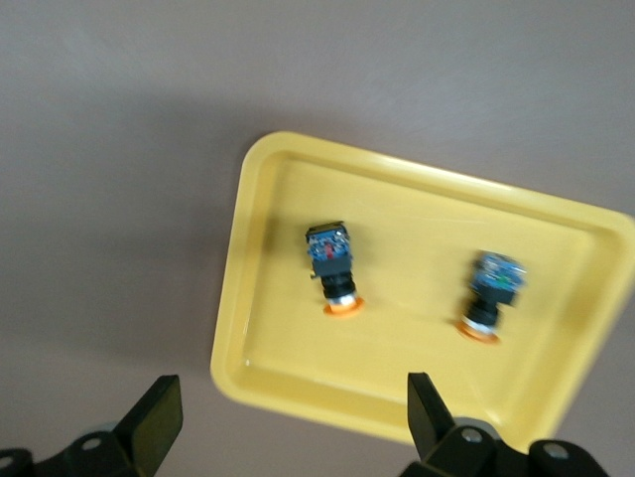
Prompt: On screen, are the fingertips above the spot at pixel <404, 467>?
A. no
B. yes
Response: B

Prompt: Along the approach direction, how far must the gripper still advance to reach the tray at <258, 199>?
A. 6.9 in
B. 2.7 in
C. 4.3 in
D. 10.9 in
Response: A

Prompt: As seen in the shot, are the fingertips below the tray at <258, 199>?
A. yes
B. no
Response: A

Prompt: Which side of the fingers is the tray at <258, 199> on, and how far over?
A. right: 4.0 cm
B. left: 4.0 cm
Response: B

